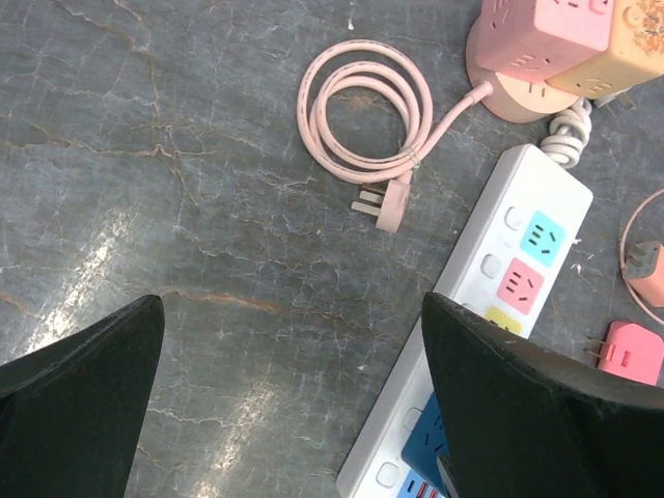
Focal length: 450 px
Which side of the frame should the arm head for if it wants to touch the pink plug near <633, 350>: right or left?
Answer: Right.
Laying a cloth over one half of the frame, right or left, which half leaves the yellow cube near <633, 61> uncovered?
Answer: Left.
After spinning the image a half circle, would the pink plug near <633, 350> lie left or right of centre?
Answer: Left.
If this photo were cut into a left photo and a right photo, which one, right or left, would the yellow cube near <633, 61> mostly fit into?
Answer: Right.
